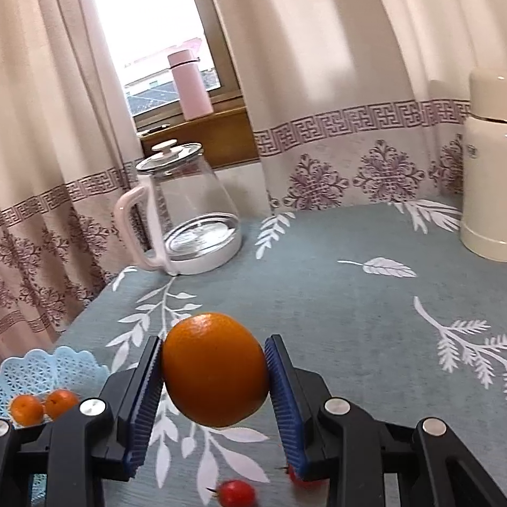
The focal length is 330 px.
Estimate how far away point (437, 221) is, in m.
0.446
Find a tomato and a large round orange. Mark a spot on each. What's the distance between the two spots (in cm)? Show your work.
Tomato: pixel (237, 496), depth ≈ 18.9 cm
Large round orange: pixel (213, 362), depth ≈ 10.1 cm
Gap in the image plane ≈ 13.4 cm
Depth gap = 18.9 − 10.1 = 8.8 cm
Straight-line distance = √(gap in the image plane² + depth gap²) = √(13.4² + 8.8²) = 16.0 cm
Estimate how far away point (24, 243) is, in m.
0.820
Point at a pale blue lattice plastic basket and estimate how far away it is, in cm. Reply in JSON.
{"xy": [40, 372], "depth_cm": 34.5}
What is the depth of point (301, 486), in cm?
19.7
